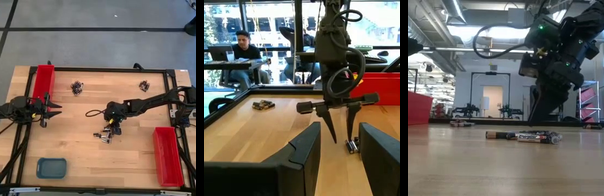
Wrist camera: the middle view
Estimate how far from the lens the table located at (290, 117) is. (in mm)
557mm
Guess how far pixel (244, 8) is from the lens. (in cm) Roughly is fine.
326cm
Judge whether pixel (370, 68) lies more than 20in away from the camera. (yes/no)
yes
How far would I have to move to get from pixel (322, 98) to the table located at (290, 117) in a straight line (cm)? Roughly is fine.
19cm
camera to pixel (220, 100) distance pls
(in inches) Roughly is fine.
25in
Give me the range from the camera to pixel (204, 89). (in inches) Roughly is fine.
147in
